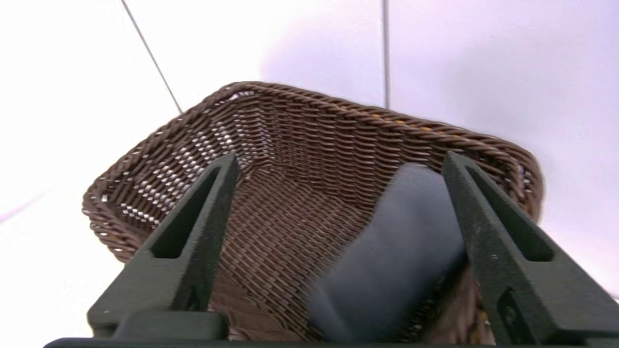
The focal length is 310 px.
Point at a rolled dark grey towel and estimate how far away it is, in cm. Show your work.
Position in the image: (401, 241)
Edge pixels: (357, 236), (431, 292)
Span in the image = √((431 - 357)² + (292 - 236)²) = 93 px
Physical span ≈ 6.0 cm
Distance = focal length × physical span / span in the image = 310 × 6.0 / 93 = 20.0 cm
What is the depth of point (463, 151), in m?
0.208
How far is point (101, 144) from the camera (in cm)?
47.3
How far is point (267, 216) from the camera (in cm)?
31.4
